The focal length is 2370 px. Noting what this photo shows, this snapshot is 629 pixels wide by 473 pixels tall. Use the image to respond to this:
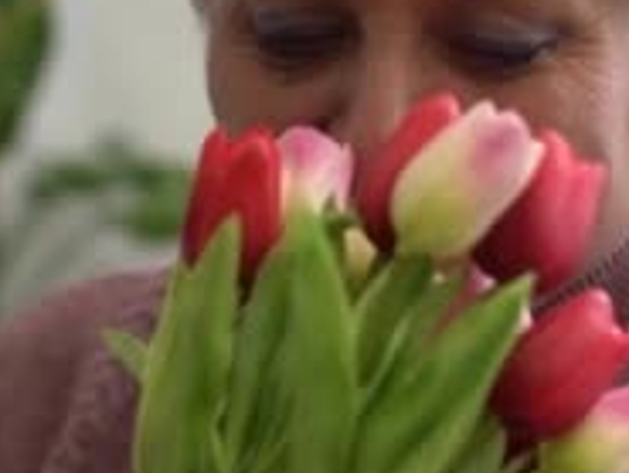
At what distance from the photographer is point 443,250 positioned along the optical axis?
28.0 inches

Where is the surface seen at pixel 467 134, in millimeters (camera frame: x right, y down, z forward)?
(45, -30, 694)

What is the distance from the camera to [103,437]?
116 centimetres

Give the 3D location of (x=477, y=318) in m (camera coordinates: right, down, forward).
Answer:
(0.05, 0.02, 0.72)

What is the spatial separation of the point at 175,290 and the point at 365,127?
0.60ft

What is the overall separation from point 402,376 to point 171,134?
196 cm

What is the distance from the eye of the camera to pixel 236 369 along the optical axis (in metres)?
0.75

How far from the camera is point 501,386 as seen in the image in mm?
736

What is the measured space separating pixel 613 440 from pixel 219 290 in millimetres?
130

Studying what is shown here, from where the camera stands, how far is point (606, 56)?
3.18 ft

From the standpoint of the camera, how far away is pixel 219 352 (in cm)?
75

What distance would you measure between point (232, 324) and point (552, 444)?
4.2 inches

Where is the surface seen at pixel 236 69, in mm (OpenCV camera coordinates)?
(-33, -71, 1007)

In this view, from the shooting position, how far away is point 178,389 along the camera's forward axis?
0.76 m

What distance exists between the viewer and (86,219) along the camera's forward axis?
101 inches

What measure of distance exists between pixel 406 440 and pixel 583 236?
8cm

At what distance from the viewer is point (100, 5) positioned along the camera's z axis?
2.59 m
